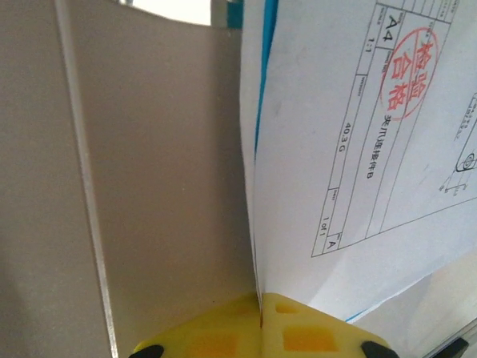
How far does the hand need to go straight ahead to be even with the files at (360,177)? Answer: About 2.0 cm
Estimate the sideways and vertical offset of the folder at (269,32) from the gripper's line of sight. Answer: 0.1 cm right, 7.3 cm up
In order to align with the files at (360,177), should the arm translate left or right? Answer: Right
Say the depth of the folder at (269,32). Answer: About 5.9 cm
Vertically, in the tool's frame, how far is it from the tool tip's line to the files at (360,177)? Answer: 3.4 cm up
